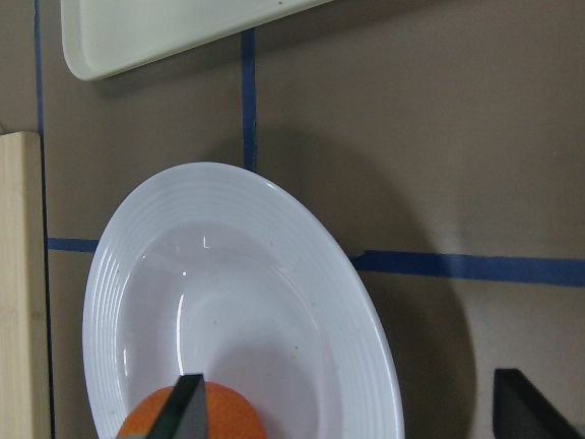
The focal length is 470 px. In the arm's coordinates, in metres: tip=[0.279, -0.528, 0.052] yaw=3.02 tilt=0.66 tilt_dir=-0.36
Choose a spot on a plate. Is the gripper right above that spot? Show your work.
Plate: at (218, 279)
Where the gripper would land: (378, 365)
Gap right in the picture: about -0.112 m
Gap up in the picture: about 0.025 m
Picture right, in the arm's axes = (cos(yaw), sin(yaw)) = (cos(3.02), sin(3.02)) = (-0.993, 0.121)
Picture up, in the arm's axes = (-sin(yaw), cos(yaw)) = (-0.121, -0.993)
Move = gap right * picture right + gap up * picture up = -0.112 * (-0.993, 0.121) + 0.025 * (-0.121, -0.993) = (0.108, -0.038) m
Target = tip + move = (0.279, -0.528) + (0.108, -0.038) = (0.387, -0.566) m
Length of the move = sqrt(0.108^2 + (-0.038)^2) = 0.114 m
Lined up (within 0.02 m)? 0.114 >= 0.02, so no
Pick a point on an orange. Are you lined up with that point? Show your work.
Orange: at (236, 430)
Where the gripper would land: (378, 365)
Gap right in the picture: about -0.077 m
Gap up in the picture: about -0.043 m
Picture right, in the arm's axes = (cos(yaw), sin(yaw)) = (cos(3.02), sin(3.02)) = (-0.993, 0.121)
Picture up, in the arm's axes = (-sin(yaw), cos(yaw)) = (-0.121, -0.993)
Move = gap right * picture right + gap up * picture up = -0.077 * (-0.993, 0.121) + (-0.043) * (-0.121, -0.993) = (0.082, 0.033) m
Target = tip + move = (0.279, -0.528) + (0.082, 0.033) = (0.361, -0.495) m
Length of the move = sqrt(0.082^2 + 0.033^2) = 0.088 m
Lined up (within 0.02 m)? 0.088 >= 0.02, so no
